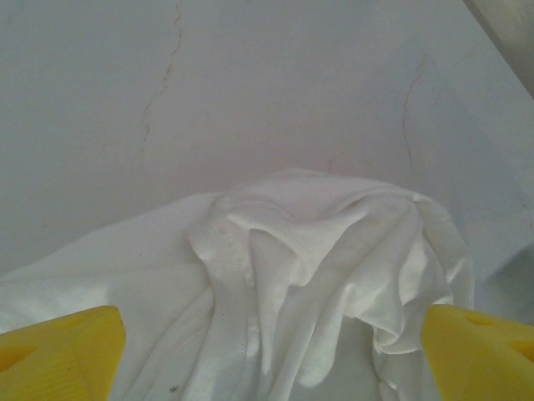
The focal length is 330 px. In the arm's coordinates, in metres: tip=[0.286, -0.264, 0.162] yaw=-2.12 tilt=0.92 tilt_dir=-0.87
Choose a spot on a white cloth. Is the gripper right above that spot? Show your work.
White cloth: at (288, 286)
Going straight down, the gripper lands at: (209, 330)
Offset right in the image ≈ 0.035 m
Offset up in the image ≈ 0.021 m
Image right, in the arm's axes = (cos(yaw), sin(yaw)) = (cos(-2.12), sin(-2.12)) = (-0.522, -0.853)
Image up, in the arm's axes = (-sin(yaw), cos(yaw)) = (0.853, -0.522)
Move = offset right × image right + offset up × image up = 0.035 × (-0.522, -0.853) + 0.021 × (0.853, -0.522) = (0.000, -0.041) m
New position = tip + move = (0.286, -0.264) + (0.000, -0.041) = (0.286, -0.305) m
Length of the move = √(0.000² + (-0.041)²) = 0.041 m
Lined up (within 0.02 m)? 0.041 ≥ 0.02, so no
